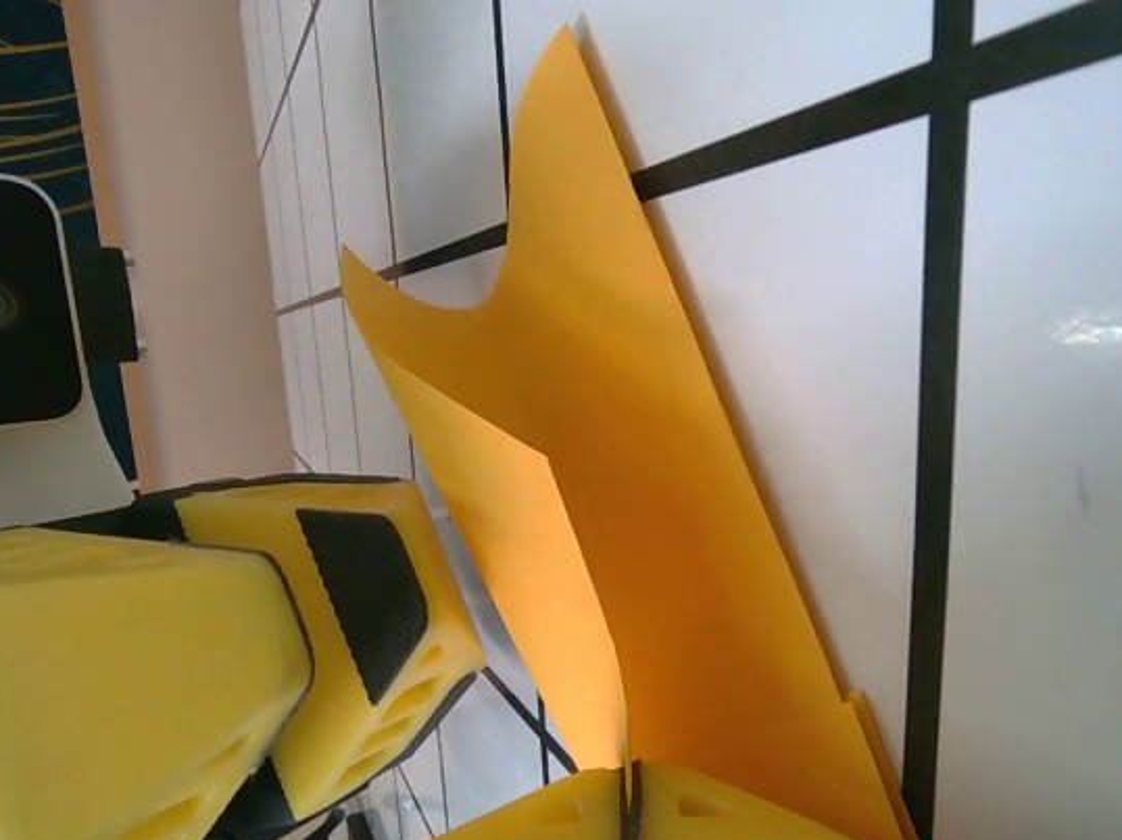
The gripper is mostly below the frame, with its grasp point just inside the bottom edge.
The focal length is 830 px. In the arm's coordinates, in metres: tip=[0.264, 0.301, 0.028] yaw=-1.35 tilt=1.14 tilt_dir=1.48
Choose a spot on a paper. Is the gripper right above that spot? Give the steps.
Paper: pixel (616, 480)
Where the gripper would land: (732, 785)
Error right in the image ≈ -0.024 m
Error up in the image ≈ 0.035 m
Image right, in the arm's axes = (cos(yaw), sin(yaw)) = (cos(-1.35), sin(-1.35)) = (0.219, -0.976)
Image up, in the arm's axes = (-sin(yaw), cos(yaw)) = (0.976, 0.219)
Move = error right × image right + error up × image up = -0.024 × (0.219, -0.976) + 0.035 × (0.976, 0.219) = (0.029, 0.031) m
Target = tip + move = (0.264, 0.301) + (0.029, 0.031) = (0.293, 0.332) m
Length of the move = √(0.029² + 0.031²) = 0.042 m
Lined up (within 0.02 m)? 0.042 ≥ 0.02, so no
